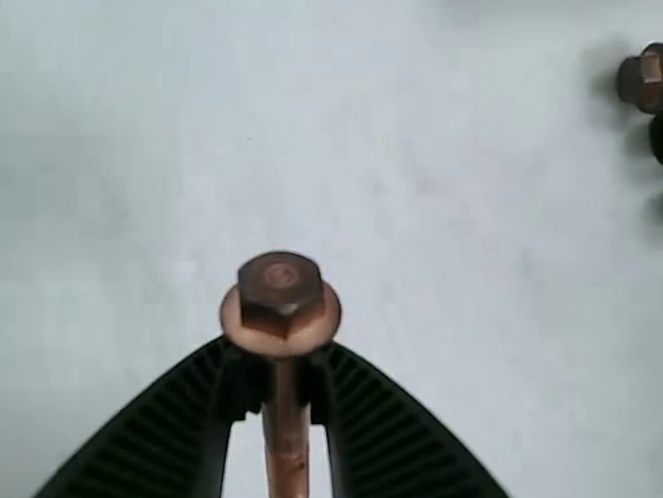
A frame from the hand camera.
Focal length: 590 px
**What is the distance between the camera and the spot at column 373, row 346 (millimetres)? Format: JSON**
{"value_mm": 217}

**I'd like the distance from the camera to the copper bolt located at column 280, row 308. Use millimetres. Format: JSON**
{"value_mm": 109}

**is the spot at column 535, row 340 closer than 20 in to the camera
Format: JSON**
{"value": true}

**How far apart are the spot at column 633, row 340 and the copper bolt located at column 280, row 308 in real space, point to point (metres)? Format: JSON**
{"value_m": 0.155}

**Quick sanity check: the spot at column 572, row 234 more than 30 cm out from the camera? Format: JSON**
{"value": false}

